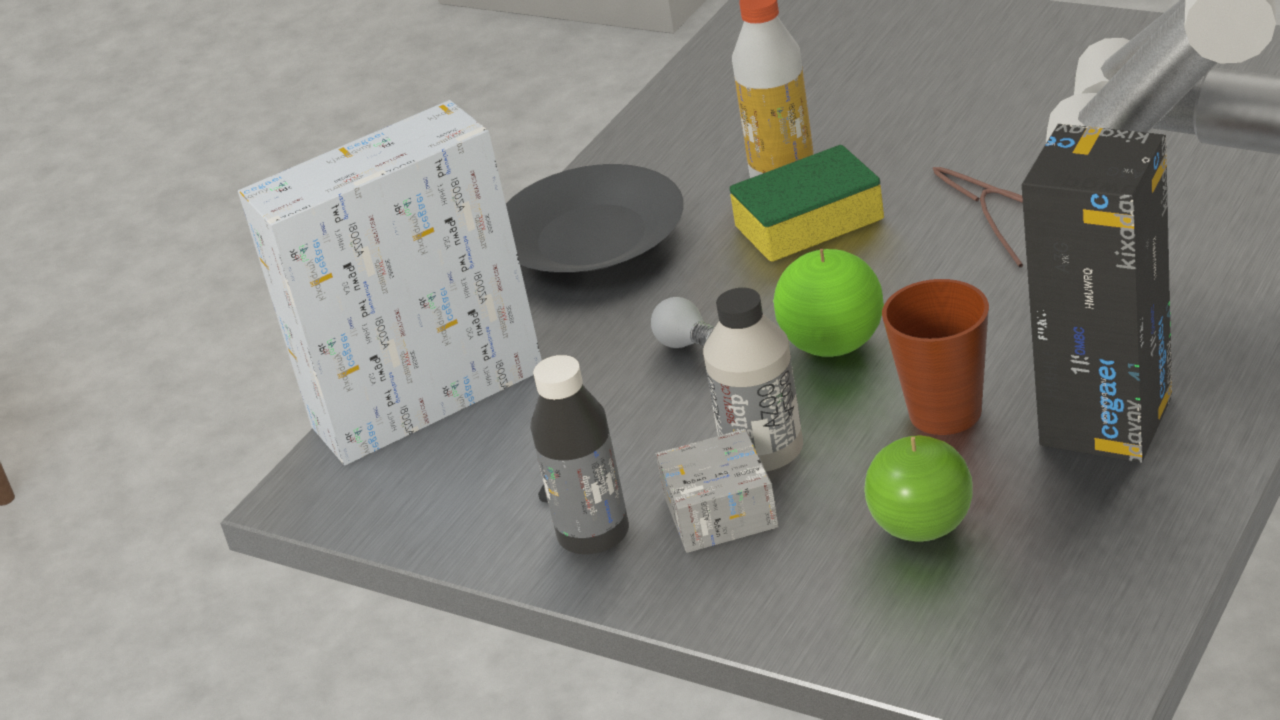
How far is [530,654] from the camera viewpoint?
2.722m

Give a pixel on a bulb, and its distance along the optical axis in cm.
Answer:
(679, 323), 165.9 cm

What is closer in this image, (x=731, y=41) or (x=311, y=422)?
(x=311, y=422)

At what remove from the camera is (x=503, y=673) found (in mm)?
2702

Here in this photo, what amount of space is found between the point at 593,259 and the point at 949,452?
444 millimetres

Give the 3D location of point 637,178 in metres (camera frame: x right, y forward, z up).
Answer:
(-0.002, 1.856, 0.151)

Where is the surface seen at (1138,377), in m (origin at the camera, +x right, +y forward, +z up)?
(0.324, 1.453, -0.011)

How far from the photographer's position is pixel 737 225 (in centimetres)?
179.8

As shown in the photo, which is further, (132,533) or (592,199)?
(132,533)

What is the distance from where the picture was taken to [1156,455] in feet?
4.919

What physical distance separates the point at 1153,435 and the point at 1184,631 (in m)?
0.188

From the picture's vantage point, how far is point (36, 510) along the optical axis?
10.221ft

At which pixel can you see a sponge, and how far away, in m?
(807, 202), 1.746 m

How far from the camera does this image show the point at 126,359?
3385mm

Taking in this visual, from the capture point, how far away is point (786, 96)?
1.792 meters

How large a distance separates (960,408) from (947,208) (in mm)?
287

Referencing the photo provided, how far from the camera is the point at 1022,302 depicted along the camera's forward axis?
65.41 inches

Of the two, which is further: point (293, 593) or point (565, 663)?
point (293, 593)

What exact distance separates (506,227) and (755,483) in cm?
28.0
